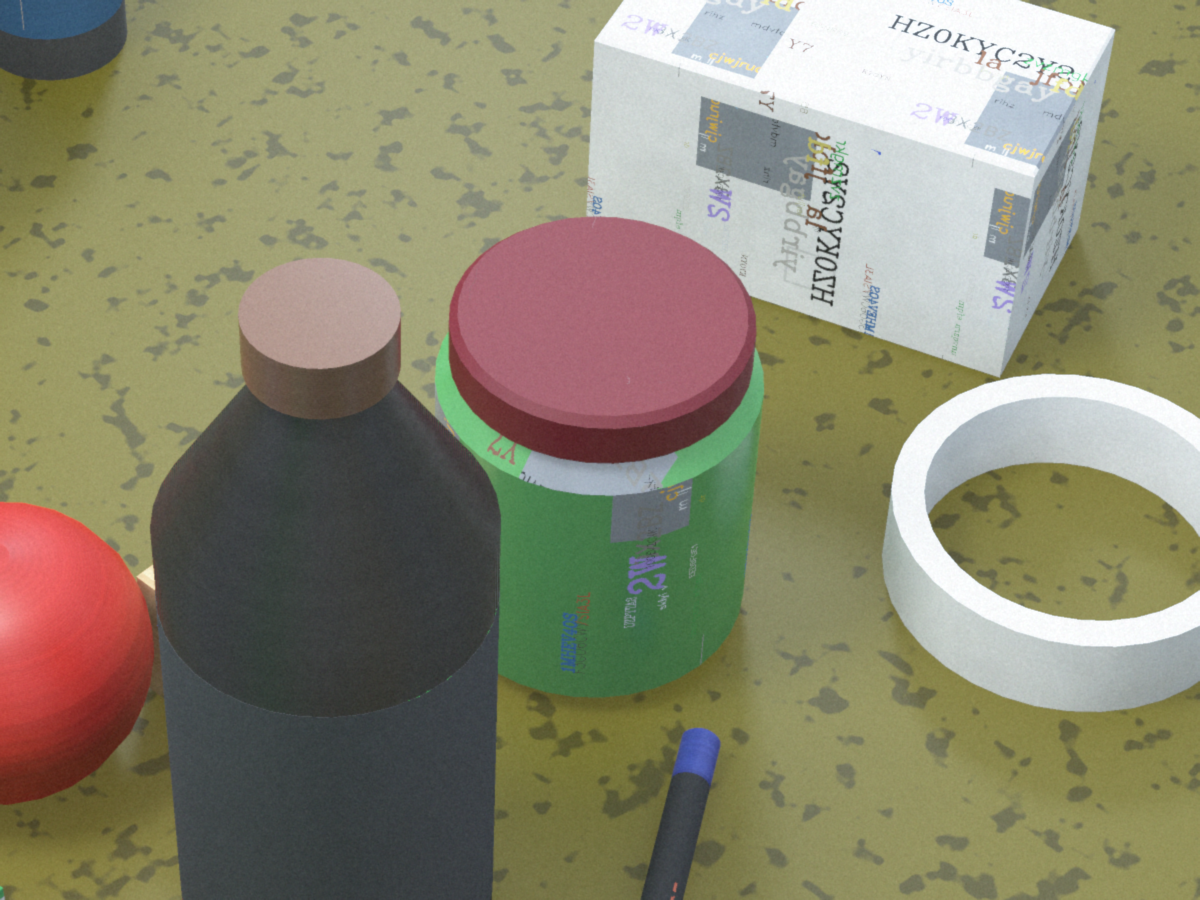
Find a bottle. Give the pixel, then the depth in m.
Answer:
[329,617], 0.622 m

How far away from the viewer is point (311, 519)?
616mm

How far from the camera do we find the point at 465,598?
0.634 metres

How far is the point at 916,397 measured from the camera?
864 mm

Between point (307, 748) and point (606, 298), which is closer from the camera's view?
point (307, 748)

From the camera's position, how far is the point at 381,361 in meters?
0.603

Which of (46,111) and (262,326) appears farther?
(46,111)

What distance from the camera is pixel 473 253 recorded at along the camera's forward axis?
0.897 metres

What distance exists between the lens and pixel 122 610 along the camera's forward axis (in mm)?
735

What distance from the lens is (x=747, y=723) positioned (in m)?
0.784

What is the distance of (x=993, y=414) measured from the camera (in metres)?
0.831

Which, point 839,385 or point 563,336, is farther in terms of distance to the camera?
point 839,385

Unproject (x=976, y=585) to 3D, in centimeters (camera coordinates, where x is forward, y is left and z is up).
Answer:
(78.6, -9.0, -3.2)

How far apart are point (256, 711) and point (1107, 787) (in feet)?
0.763

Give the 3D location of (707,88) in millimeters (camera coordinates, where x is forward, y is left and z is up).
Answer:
(846, -28, 93)

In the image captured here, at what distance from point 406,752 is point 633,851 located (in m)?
0.119

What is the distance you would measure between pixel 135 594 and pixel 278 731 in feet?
0.374

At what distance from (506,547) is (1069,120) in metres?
0.199
